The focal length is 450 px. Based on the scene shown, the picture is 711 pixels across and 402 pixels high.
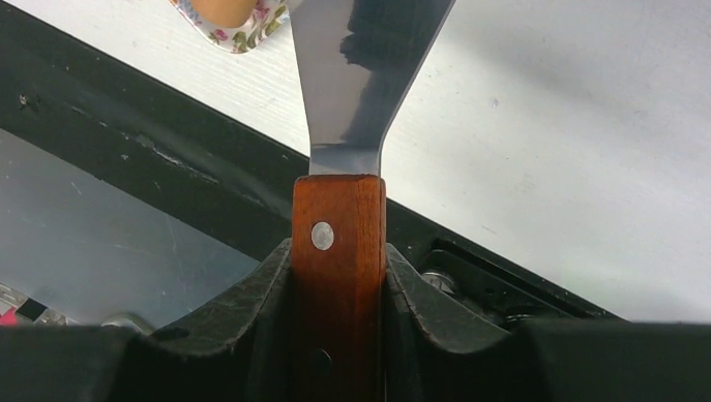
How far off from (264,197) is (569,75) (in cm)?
21.5

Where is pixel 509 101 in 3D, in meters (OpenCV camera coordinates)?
(0.077, -0.050, 0.225)

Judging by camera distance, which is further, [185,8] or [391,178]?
[391,178]

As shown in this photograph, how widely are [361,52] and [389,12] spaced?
0.039 ft

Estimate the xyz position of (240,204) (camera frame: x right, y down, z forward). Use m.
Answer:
(-0.089, 0.002, 0.345)

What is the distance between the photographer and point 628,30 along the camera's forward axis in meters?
0.188

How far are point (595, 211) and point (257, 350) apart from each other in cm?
23.5

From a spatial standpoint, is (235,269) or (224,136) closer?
(224,136)

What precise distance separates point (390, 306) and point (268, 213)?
0.847 ft

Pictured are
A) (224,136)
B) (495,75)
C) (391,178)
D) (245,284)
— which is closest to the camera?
(245,284)

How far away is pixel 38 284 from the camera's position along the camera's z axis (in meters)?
0.603

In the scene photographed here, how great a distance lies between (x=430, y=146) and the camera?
0.843 feet

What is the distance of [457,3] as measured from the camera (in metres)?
0.202

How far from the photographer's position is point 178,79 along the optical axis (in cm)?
28.4

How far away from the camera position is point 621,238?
257 mm

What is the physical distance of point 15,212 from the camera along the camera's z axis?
0.479 m

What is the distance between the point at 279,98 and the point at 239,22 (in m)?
0.063

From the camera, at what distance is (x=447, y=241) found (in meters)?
0.302

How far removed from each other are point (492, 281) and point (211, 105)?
8.72 inches

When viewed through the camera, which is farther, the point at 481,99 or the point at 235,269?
the point at 235,269

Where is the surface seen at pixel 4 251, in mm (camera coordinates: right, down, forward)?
(-452, 65, 563)

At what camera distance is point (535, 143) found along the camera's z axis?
23.5cm

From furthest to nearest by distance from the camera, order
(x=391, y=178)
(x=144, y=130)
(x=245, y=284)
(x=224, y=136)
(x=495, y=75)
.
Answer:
(x=144, y=130)
(x=224, y=136)
(x=391, y=178)
(x=495, y=75)
(x=245, y=284)
